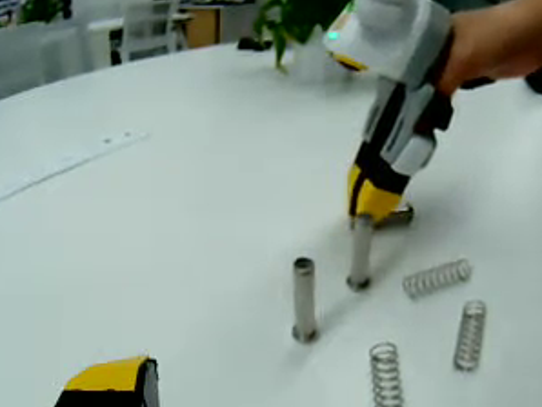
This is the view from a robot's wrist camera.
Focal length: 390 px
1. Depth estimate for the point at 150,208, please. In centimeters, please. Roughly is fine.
37 cm.
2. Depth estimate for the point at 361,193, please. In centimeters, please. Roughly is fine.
30 cm.
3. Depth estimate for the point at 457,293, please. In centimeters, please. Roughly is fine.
25 cm.
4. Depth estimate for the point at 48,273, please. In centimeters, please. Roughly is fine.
28 cm.
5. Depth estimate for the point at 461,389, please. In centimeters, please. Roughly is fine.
18 cm.
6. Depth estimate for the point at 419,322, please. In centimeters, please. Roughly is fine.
23 cm.
